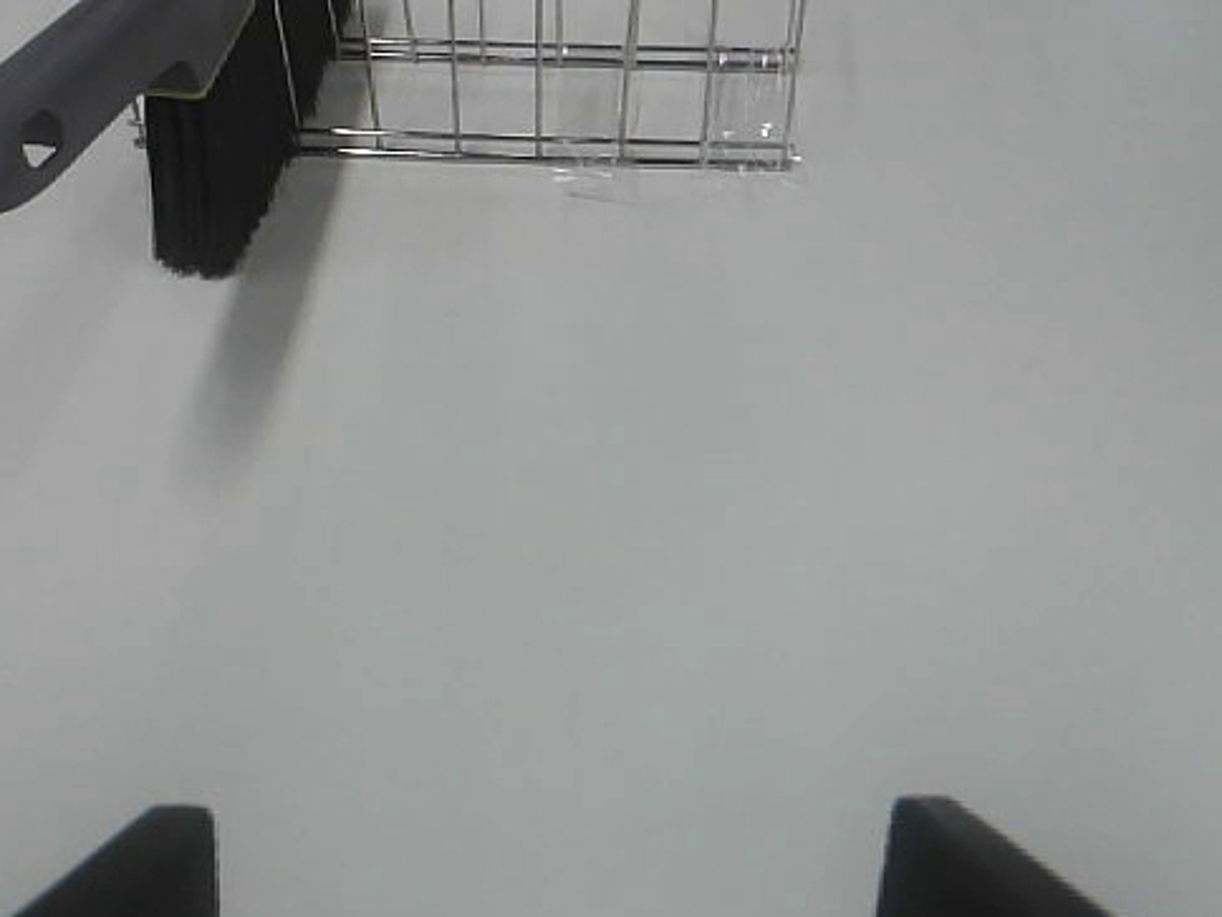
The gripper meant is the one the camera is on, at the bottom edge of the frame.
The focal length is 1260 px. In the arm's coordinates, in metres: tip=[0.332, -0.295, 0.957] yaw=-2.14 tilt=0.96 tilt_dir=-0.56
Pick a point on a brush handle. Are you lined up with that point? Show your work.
Brush handle: at (74, 77)
Going straight down, the gripper lands: below the image
Offset right in the image ≈ -0.136 m
Offset up in the image ≈ 0.292 m
Image right, in the arm's axes = (cos(yaw), sin(yaw)) = (cos(-2.14), sin(-2.14)) = (-0.539, -0.842)
Image up, in the arm's axes = (-sin(yaw), cos(yaw)) = (0.842, -0.539)
Move = offset right · image right + offset up · image up = -0.136 · (-0.539, -0.842) + 0.292 · (0.842, -0.539) = (0.319, -0.043) m
Goal = tip + move = (0.332, -0.295) + (0.319, -0.043) = (0.651, -0.338) m
Length of the move = √(0.319² + (-0.043)²) = 0.322 m
Lined up (within 0.02 m)? 0.322 ≥ 0.02, so no
